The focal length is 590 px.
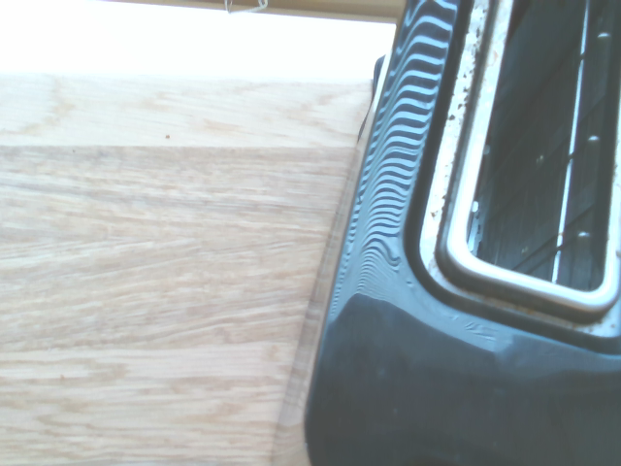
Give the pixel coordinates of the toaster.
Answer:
(437, 320)

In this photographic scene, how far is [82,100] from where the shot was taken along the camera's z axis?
30.0cm

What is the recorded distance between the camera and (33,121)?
0.962ft

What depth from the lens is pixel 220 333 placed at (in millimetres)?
263

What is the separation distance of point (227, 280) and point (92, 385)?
0.235 feet

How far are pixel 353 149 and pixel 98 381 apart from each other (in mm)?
163

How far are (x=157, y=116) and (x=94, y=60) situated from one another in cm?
4.7

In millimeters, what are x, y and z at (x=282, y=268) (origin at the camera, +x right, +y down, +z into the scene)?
(-14, 19, 277)

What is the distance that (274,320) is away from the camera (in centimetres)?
26.7

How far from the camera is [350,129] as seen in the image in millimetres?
310

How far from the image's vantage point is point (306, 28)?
33.4cm

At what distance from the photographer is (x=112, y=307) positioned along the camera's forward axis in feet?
0.861

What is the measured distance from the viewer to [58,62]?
30.8 cm

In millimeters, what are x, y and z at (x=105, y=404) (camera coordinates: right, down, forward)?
(-86, 73, 247)

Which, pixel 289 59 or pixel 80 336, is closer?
pixel 80 336

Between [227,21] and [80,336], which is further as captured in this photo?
[227,21]

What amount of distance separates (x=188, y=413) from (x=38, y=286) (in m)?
0.088
